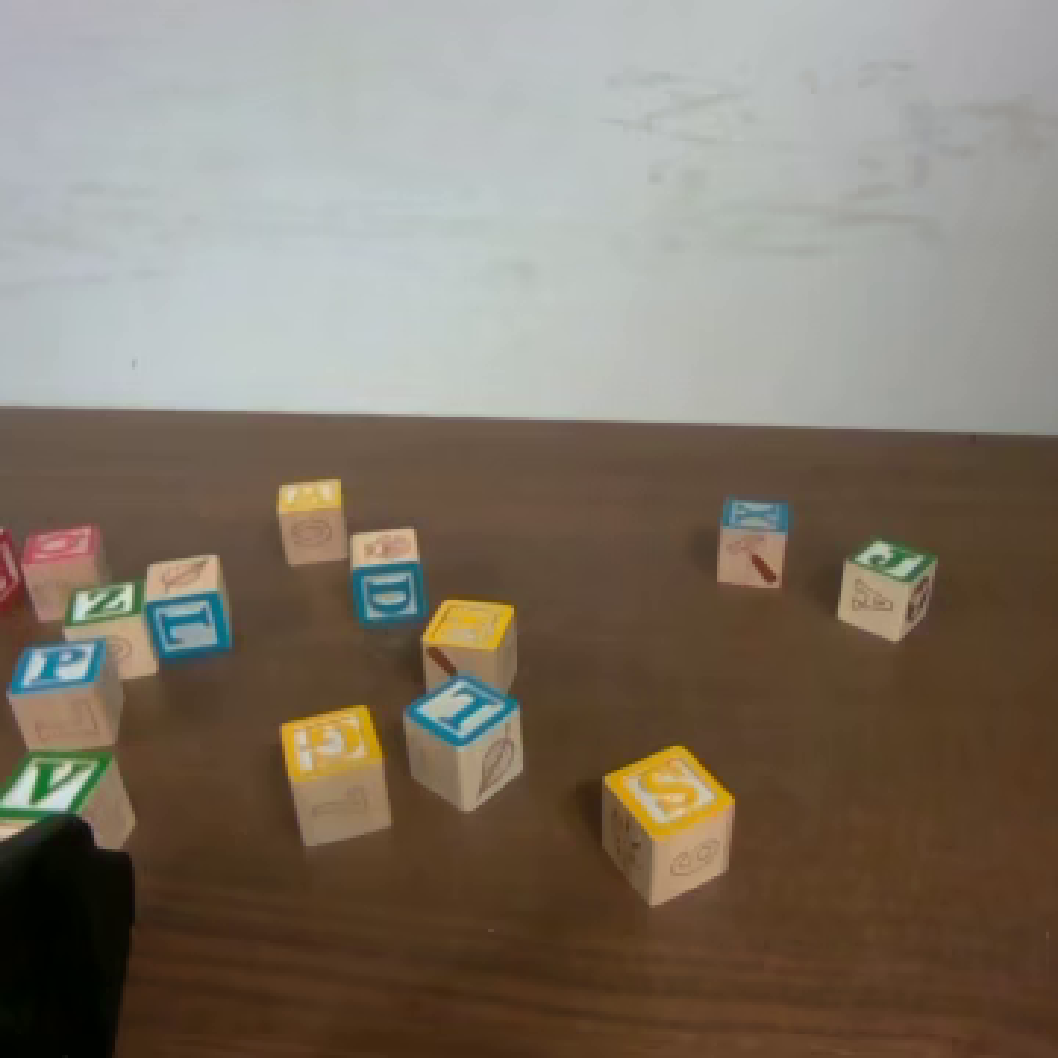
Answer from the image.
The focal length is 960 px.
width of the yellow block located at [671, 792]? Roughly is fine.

roughly 0.03 m

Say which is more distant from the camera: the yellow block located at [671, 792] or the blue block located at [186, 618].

the blue block

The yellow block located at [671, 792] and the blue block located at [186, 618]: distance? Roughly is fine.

roughly 0.23 m

